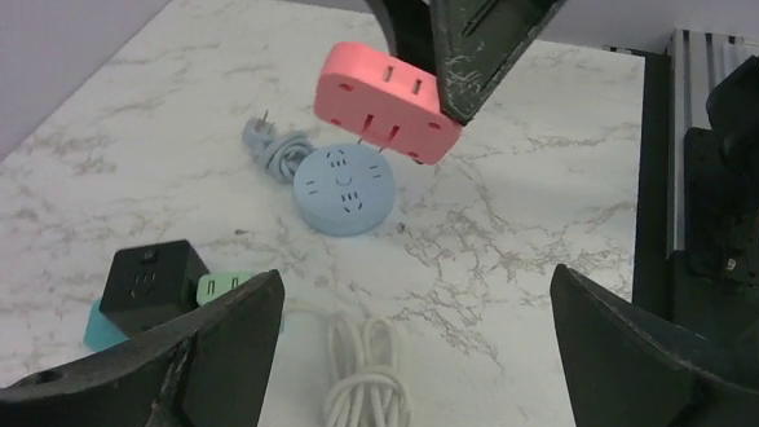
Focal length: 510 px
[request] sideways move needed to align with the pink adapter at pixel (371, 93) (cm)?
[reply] Left: 1.9 cm
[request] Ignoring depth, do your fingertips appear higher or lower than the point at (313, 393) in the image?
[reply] Higher
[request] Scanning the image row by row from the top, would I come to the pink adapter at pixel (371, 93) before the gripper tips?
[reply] Yes
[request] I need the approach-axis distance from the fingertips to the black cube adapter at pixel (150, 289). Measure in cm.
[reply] 11.7 cm
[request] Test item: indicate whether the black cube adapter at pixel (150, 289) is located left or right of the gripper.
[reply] Left
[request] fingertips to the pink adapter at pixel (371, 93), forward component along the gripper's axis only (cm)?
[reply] 9.6 cm
